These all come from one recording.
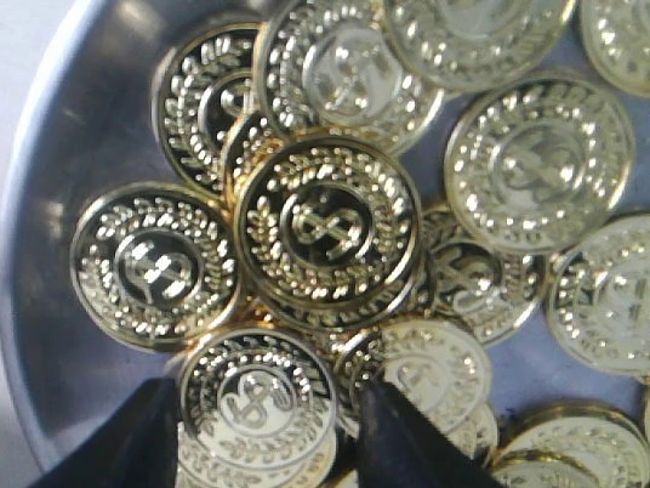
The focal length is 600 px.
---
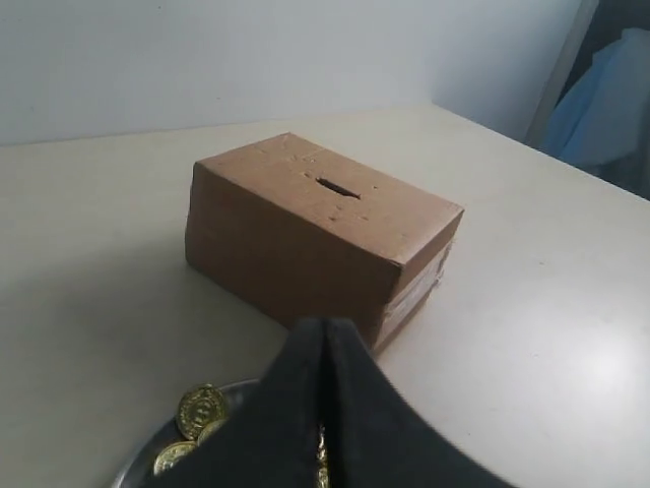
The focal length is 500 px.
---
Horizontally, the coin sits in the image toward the left.
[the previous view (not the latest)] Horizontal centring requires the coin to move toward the left.
